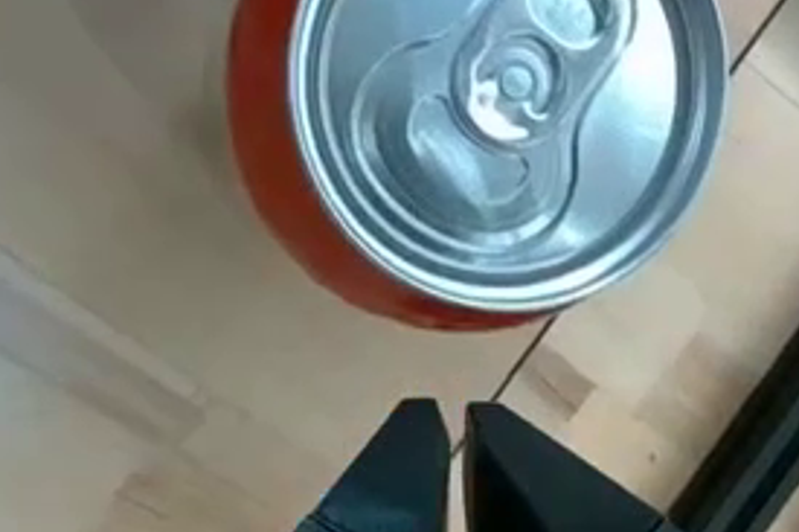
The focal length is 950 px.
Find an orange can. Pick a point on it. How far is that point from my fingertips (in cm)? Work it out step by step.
Where the fingertips would meet: at (475, 452), depth ≈ 10.9 cm
Orange can: at (477, 36), depth ≈ 11.0 cm
Forward = object depth − fingertip depth = 11.0 − 10.9 = 0.1 cm
Right of the fingertips ≈ 0.0 cm
Down from the fingertips ≈ -4.8 cm
Straight-line distance = √(forward² + right² + down²) = √(0.1² + 0.0² + (-4.8)²) = 4.8 cm
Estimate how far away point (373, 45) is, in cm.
10.9
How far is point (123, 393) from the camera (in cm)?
27.2
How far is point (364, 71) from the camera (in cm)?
10.9
